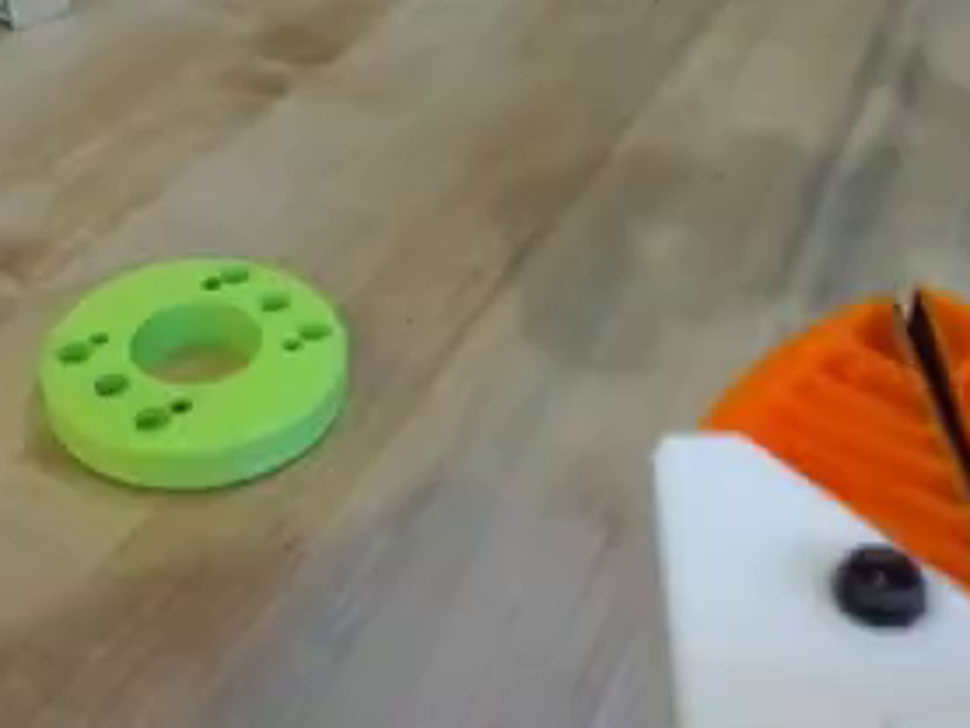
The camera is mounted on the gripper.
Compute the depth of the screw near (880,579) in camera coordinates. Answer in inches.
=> 5 inches
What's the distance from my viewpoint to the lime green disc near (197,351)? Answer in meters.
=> 0.40 meters
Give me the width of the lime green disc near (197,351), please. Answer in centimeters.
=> 9 centimeters
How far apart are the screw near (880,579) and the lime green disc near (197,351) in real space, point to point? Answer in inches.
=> 13 inches
